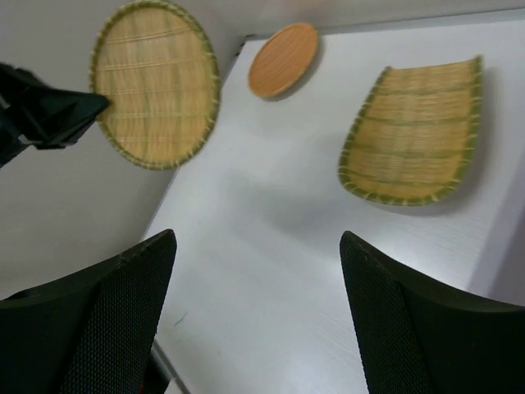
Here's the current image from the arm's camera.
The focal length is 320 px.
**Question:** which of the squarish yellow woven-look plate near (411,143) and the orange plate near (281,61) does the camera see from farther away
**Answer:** The orange plate, I'd say.

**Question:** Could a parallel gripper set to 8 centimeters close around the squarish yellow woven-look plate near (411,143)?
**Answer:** no

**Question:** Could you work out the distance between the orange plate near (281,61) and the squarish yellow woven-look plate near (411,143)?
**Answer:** Approximately 366 millimeters.

